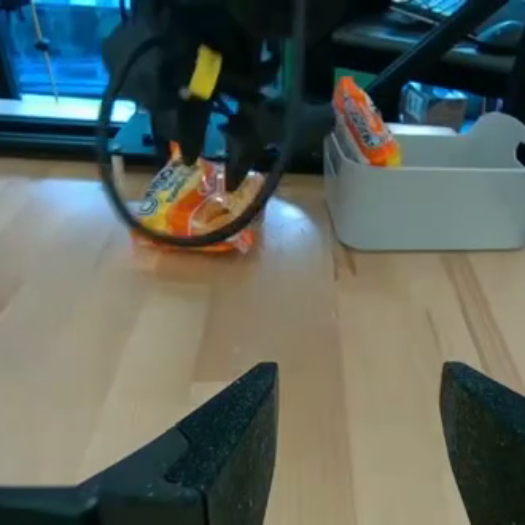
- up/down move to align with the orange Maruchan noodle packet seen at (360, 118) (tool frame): 0.05 m up
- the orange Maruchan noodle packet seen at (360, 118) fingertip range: 0.35 m
